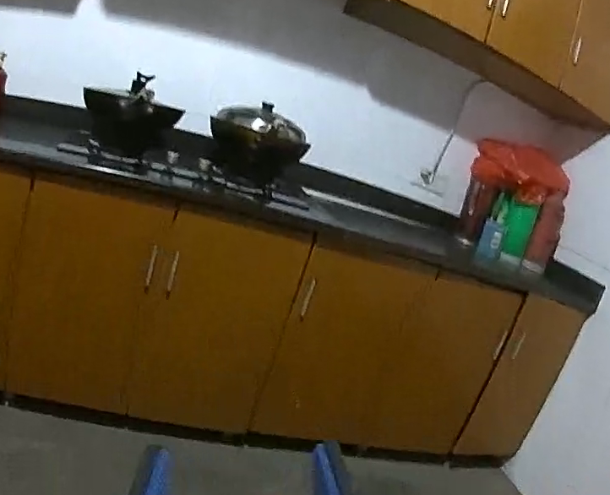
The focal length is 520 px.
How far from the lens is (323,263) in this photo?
4.695 ft

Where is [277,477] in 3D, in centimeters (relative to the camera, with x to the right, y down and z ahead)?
(-7.4, 69.1, 146.7)

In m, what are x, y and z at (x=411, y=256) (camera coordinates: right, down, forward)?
(0.312, 0.021, 1.505)

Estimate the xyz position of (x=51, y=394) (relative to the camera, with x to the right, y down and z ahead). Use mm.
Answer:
(-722, 409, 1323)

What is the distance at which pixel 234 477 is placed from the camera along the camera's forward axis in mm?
1407

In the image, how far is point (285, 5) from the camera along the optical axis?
1744 mm

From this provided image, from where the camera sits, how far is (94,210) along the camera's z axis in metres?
1.217

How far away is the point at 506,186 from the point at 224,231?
3.980ft

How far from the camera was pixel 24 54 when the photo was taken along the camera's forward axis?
152.5cm

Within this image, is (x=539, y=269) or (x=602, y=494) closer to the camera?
(x=602, y=494)

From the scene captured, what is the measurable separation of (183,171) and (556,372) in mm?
1539

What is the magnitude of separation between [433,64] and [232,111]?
907mm

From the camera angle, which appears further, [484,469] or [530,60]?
[484,469]

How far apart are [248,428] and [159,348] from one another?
40.1 cm

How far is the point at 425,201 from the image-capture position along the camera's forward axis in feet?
6.893

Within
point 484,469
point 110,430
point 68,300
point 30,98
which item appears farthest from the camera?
point 484,469

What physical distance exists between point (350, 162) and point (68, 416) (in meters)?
1.333

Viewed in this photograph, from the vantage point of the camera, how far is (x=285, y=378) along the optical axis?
1.510 m

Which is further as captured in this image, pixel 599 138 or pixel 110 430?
pixel 599 138

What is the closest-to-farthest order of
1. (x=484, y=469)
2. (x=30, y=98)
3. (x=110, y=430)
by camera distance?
(x=110, y=430) → (x=30, y=98) → (x=484, y=469)

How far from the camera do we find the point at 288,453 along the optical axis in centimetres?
162.1

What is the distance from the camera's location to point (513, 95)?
6.849ft

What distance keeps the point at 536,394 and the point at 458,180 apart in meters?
0.915
